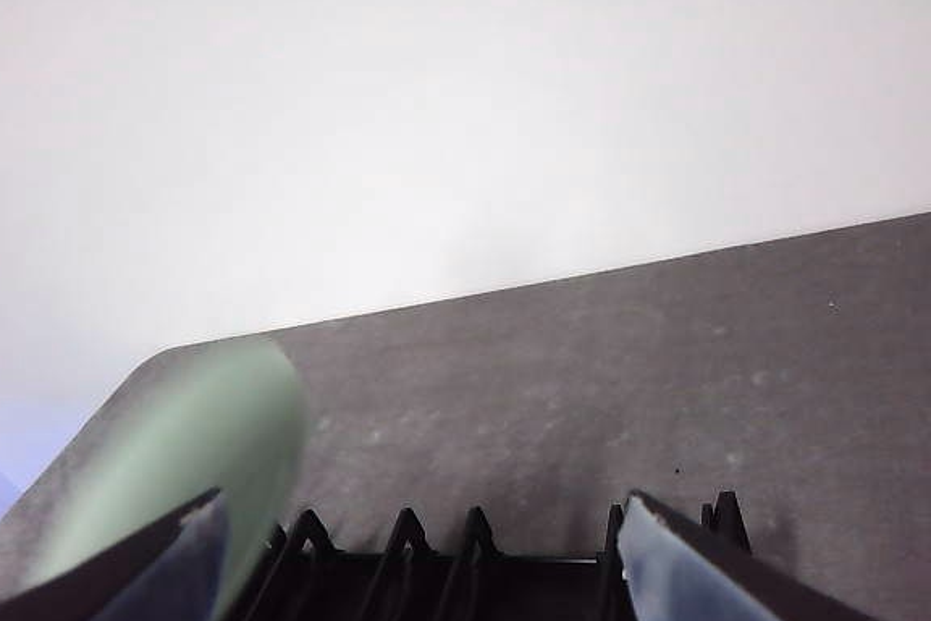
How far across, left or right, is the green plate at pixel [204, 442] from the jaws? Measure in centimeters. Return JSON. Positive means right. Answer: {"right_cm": -12.4}
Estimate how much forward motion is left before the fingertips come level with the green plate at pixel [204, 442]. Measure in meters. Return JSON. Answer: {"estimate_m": 0.250}
